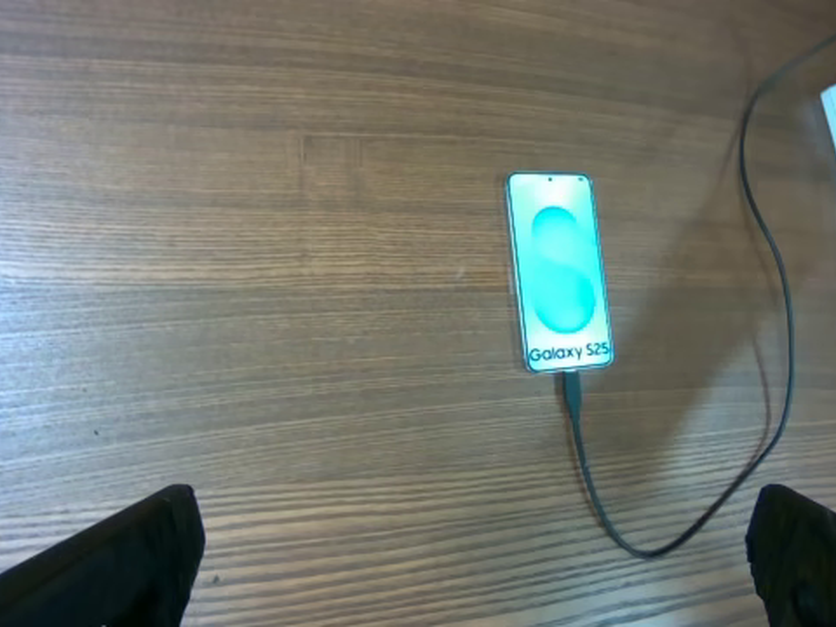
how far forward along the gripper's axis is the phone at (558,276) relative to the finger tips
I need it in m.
0.312m
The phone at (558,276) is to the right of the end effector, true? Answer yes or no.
Yes
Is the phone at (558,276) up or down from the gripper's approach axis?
Down
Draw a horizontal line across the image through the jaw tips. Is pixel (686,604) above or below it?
Below
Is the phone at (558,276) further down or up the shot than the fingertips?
Up
